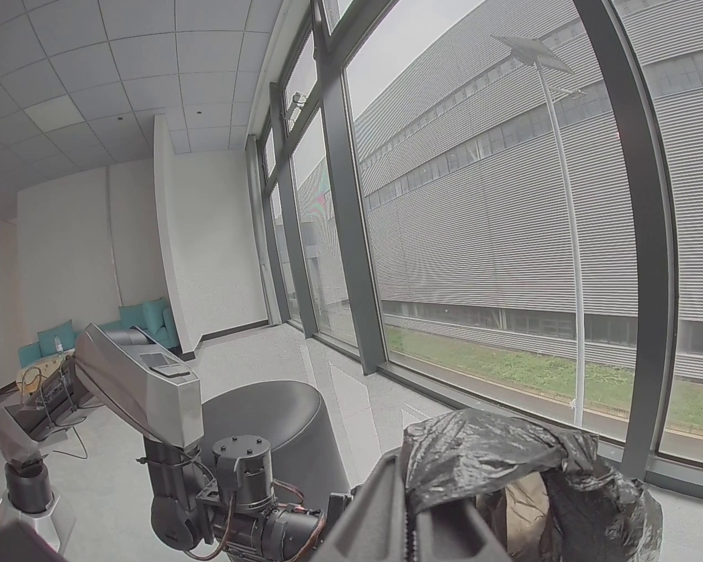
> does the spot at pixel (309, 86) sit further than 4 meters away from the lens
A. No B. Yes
A. No
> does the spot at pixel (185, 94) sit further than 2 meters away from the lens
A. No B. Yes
B. Yes
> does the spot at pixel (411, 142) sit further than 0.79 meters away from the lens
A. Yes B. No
A. Yes
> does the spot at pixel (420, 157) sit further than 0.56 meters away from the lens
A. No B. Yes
B. Yes
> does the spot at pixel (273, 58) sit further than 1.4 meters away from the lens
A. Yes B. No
A. Yes
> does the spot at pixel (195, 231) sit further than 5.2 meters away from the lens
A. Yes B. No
B. No
